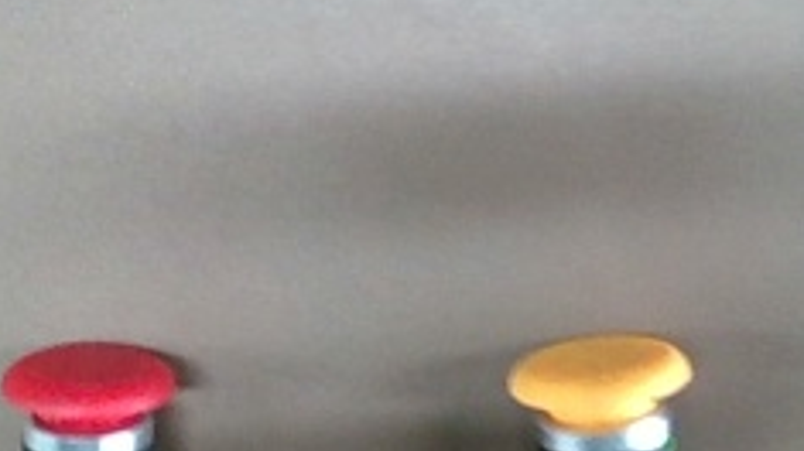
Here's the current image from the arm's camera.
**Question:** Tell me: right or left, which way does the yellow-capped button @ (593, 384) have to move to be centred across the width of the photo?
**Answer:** Left.

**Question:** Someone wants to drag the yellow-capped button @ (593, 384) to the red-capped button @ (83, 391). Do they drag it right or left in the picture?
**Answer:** Left.

